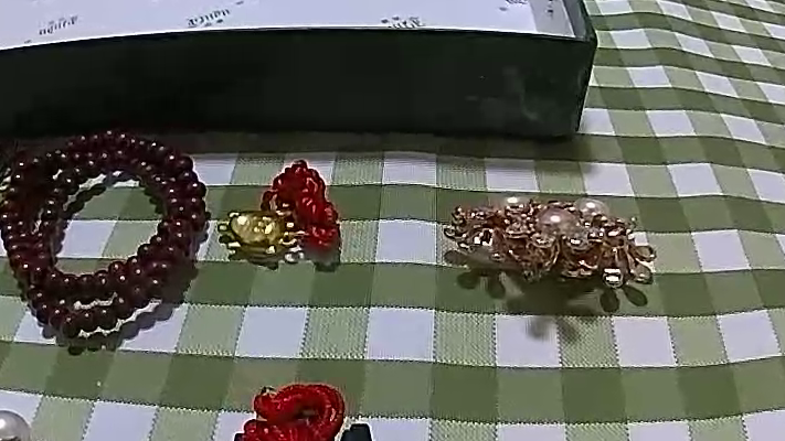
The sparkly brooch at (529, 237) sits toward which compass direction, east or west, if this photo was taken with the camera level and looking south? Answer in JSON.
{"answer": "west"}
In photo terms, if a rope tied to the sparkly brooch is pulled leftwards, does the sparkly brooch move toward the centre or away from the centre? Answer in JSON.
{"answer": "toward the centre"}
